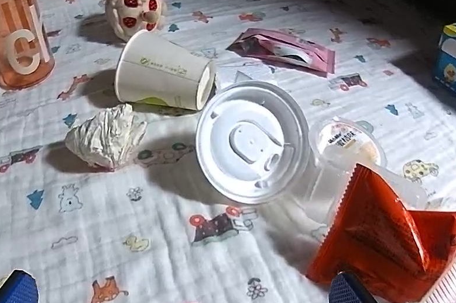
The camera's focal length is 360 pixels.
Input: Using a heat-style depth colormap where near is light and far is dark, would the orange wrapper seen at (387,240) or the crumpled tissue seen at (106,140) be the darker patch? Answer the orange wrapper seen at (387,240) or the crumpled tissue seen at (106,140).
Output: the crumpled tissue
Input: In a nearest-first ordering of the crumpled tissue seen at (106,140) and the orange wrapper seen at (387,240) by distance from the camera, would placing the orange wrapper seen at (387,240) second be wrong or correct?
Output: wrong
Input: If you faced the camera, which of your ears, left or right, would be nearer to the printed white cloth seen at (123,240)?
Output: right
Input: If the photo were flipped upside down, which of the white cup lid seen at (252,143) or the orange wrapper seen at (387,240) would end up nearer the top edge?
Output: the orange wrapper
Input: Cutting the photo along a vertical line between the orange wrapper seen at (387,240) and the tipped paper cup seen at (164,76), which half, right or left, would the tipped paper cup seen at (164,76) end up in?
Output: left
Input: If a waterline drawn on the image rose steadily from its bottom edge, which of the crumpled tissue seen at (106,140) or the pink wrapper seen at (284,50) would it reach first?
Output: the crumpled tissue
